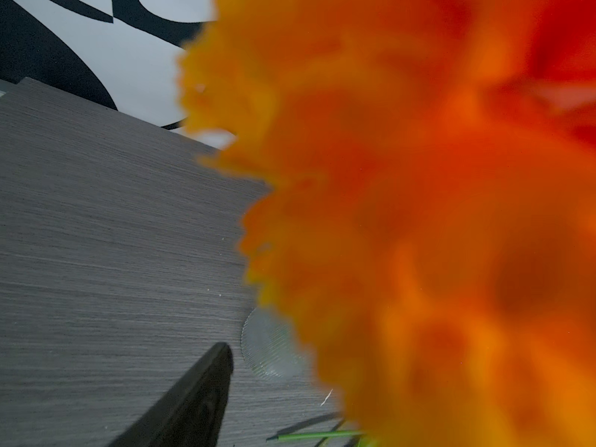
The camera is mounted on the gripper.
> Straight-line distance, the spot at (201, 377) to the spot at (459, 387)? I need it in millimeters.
77 mm
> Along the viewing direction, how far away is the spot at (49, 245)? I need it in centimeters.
27.7 cm
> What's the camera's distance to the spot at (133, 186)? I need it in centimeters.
34.5 cm
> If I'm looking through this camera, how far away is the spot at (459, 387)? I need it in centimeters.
7.1 cm
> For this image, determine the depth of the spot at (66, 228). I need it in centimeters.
29.0 cm
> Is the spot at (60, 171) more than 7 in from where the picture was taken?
yes
